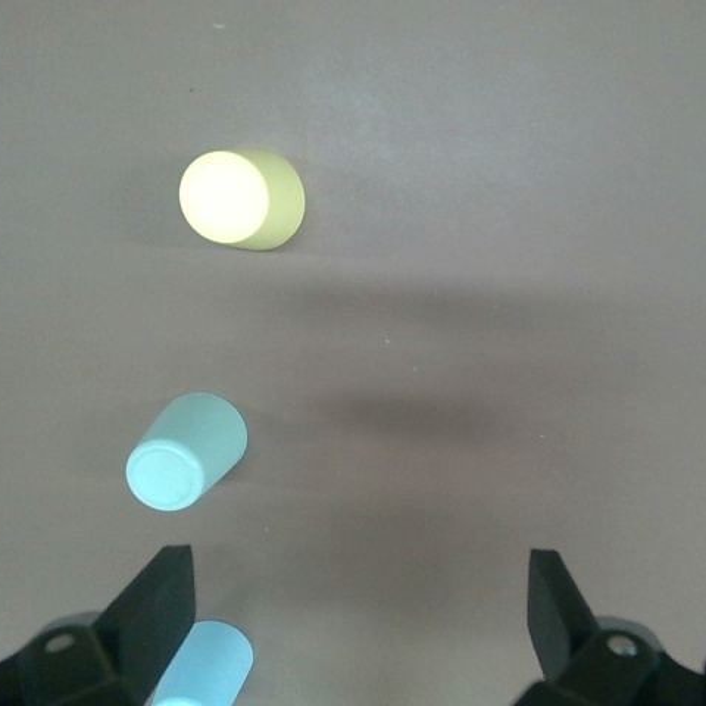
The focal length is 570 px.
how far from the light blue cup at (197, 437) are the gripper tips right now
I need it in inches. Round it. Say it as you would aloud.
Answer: Twelve inches.
